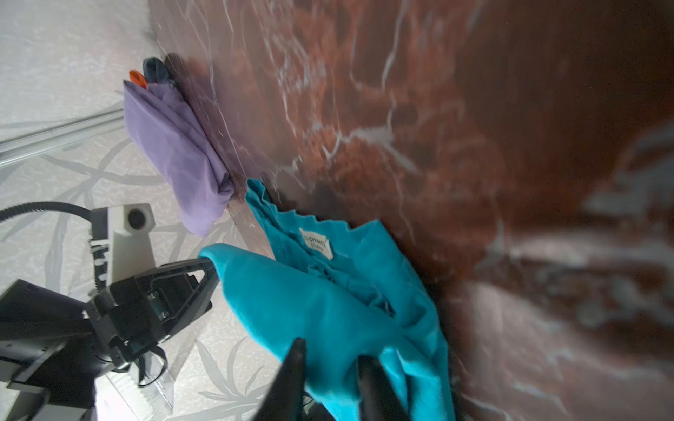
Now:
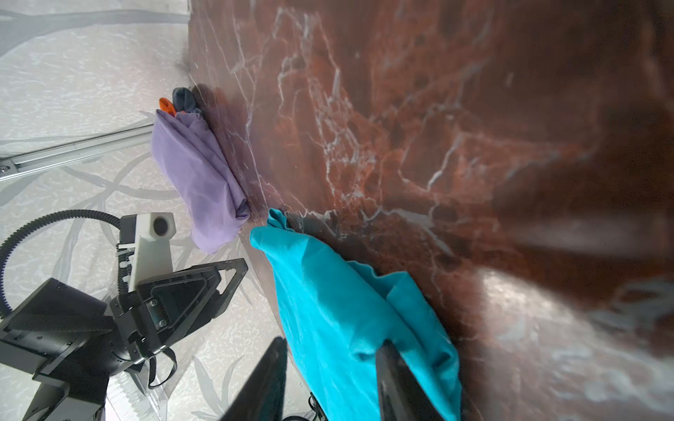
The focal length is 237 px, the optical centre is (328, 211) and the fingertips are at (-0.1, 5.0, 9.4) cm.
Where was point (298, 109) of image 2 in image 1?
[247, 36]
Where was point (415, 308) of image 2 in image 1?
[384, 261]
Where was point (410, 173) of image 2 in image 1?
[362, 72]
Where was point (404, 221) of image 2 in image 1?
[365, 144]
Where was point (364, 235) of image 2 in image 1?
[330, 178]
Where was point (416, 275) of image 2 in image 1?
[383, 213]
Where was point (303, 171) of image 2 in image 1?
[265, 118]
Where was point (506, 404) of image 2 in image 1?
[489, 349]
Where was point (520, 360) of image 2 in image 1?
[500, 292]
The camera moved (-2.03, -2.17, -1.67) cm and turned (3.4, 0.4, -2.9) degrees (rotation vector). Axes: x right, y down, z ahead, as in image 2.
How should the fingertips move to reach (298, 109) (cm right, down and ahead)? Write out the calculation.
In image 1: (247, 36)
Lens distortion: small
With the camera's turn undone = (247, 36) rotated by (-3.4, -0.4, 2.9) degrees = (257, 53)
Shift in y = 53 - 109 = -56 px
Pixels from centre = 53 - 211 = -158 px
Depth = (focal length * move down - pixels from centre * move ahead) / shift = (237 * (-2.17) - (-158) * (-1.67)) / (-56) = (-514.29 - 263.86) / (-56) = -778.15 / (-56) = 13.9 cm
Right of the camera ~ -1.8 cm
Down from the camera ~ -5.6 cm
From the fingertips = (right, down, depth) - fingertips = (-1.8, -5.6, 13.9) - (-0.1, 5.0, 9.4) = (-1.7, -10.6, 4.5) cm
Between the fingers? no
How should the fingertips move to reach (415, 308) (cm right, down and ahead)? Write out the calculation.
In image 1: (384, 261)
Lens distortion: small, but non-square pixels can throw off triangulation
Estimated depth ~ 10.8 cm
Right of the camera ~ 3.9 cm
Down from the camera ~ 4.2 cm
From the fingertips = (right, down, depth) - fingertips = (3.9, 4.2, 10.8) - (-0.1, 5.0, 9.4) = (4.0, -0.8, 1.4) cm
Between the fingers? no
